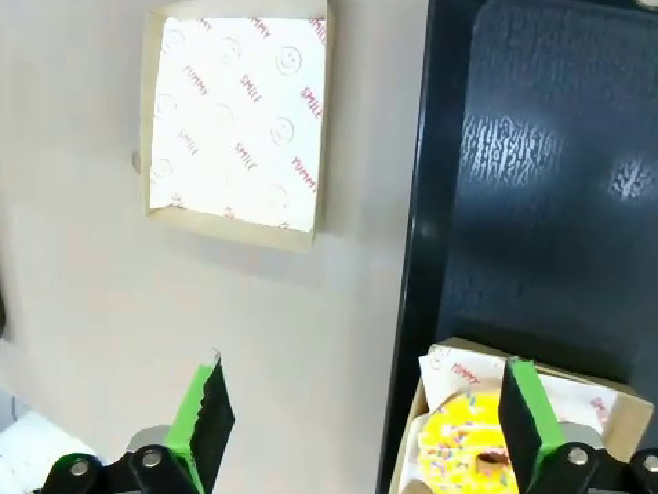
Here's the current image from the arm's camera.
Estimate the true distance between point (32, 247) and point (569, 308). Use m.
0.485 m
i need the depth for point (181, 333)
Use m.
0.389 m
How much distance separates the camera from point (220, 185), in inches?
12.8 in
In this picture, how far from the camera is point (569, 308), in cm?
25.6 cm
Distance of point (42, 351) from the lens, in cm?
50.6 cm
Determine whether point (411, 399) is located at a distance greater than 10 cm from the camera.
yes
